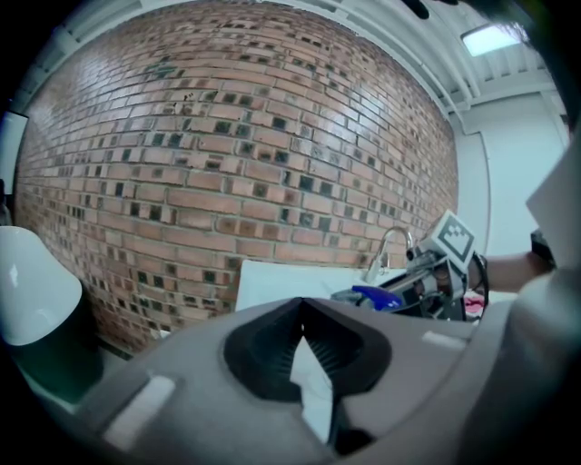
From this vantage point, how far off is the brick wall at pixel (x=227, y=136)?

35.3 centimeters

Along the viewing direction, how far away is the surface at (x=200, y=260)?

38.7 centimeters

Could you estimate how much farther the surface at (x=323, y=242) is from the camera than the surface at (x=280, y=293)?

12.6 centimeters

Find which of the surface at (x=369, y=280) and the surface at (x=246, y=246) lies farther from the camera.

the surface at (x=369, y=280)

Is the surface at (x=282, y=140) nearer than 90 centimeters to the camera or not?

yes

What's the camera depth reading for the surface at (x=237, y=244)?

41.7 centimeters

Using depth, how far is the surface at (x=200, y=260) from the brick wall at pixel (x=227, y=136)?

40.6 centimeters

